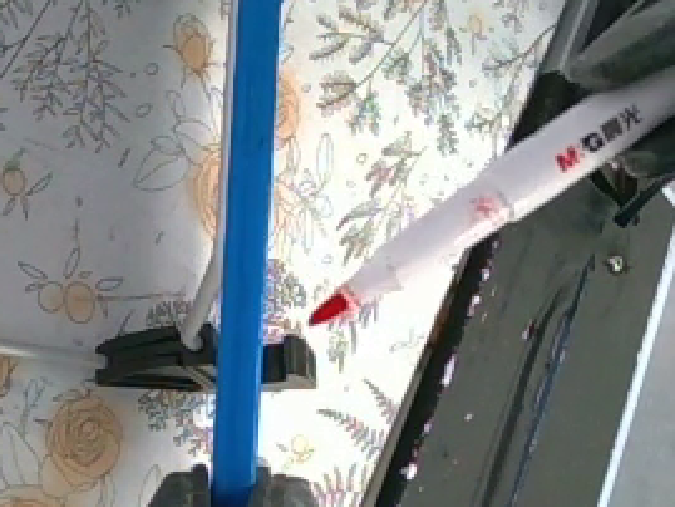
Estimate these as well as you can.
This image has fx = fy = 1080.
Question: I'd like the distance from the camera to the surface at (668, 199).
Answer: The camera depth at the surface at (668, 199) is 600mm.

Question: For this image, determine the depth of the surface at (583, 204).
Answer: From the lens, the surface at (583, 204) is about 542mm away.

Question: Of the surface at (176, 304) and the surface at (252, 490), which lies nearer to the camera?
Answer: Of the surface at (176, 304) and the surface at (252, 490), the shallower in depth is the surface at (252, 490).

Question: 300mm: is the surface at (334, 204) farther than that from the camera?
Answer: yes

Question: Need depth of the surface at (176, 335) from the camera.
Answer: The estimated depth of the surface at (176, 335) from the camera is 330mm.

